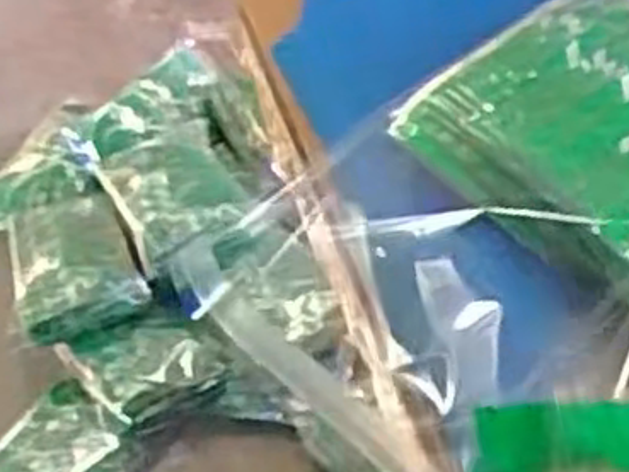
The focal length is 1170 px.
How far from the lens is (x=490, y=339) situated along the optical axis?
1.930 feet

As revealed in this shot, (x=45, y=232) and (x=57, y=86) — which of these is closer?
(x=45, y=232)

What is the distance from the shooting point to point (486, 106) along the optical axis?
1.926 feet

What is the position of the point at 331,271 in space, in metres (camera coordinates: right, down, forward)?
(0.009, 0.019, 0.634)

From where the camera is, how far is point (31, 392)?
1.431 meters

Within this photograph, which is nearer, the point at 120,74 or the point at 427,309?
the point at 427,309

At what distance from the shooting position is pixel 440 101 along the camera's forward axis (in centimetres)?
61.4

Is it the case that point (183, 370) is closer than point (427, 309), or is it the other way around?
point (427, 309)

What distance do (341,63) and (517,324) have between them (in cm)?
34.6

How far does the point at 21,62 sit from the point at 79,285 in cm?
63.2

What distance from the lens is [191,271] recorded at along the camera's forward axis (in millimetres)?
1434

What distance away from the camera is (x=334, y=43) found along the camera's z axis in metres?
0.863

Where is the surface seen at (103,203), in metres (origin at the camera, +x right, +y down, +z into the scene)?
(-0.280, -0.043, 1.597)

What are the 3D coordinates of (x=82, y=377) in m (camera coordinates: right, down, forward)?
(-0.272, 0.167, 1.413)

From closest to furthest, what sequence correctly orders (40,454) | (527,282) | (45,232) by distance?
(527,282)
(40,454)
(45,232)

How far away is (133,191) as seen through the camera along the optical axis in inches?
63.32

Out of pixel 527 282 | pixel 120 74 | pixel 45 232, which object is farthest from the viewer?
pixel 120 74

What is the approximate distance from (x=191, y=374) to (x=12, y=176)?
0.492 metres

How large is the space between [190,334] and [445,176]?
834mm

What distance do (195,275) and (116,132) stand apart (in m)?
0.329

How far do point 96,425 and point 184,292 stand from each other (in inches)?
7.37

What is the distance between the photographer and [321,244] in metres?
0.634

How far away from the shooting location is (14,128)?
72.09 inches
